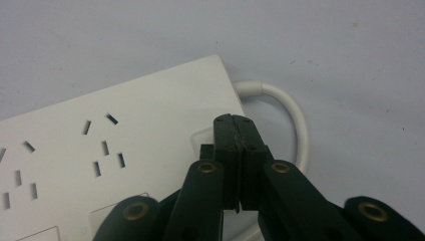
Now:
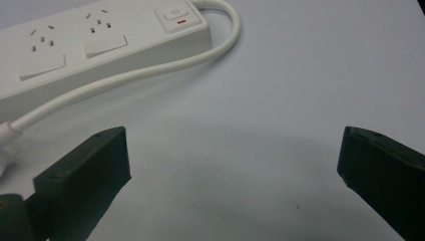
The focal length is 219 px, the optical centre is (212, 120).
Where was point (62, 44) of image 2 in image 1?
[52, 199]
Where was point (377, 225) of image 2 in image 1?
out of view
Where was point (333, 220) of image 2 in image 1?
out of view
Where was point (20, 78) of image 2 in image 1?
out of view
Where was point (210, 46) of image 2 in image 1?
hidden
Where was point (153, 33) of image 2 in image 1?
hidden
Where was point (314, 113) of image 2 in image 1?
out of view
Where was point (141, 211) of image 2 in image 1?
out of view
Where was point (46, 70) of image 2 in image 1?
out of view
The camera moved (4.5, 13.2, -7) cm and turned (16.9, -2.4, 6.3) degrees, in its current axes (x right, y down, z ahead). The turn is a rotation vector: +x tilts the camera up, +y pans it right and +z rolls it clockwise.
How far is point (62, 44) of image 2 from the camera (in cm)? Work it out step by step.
Same point in image 1: (52, 199)
Lens distortion: small
Corrected for the turn = (52, 199) rotated by (-16.9, 2.4, -6.3) degrees = (53, 300)
Shift in y = 300 - 44 = 256 px
Pixels from centre = 300 - 120 = 180 px
Depth = (focal length × move down - pixels from centre × move ahead) / shift = (219 × 13.2 - 180 × (-7)) / 256 = (2890.8 - (-1260)) / 256 = 4150.8 / 256 = 16.2 cm
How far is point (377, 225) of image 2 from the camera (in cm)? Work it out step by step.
Same point in image 1: out of view, so can't triangulate
Estimated depth ≈ 10.4 cm
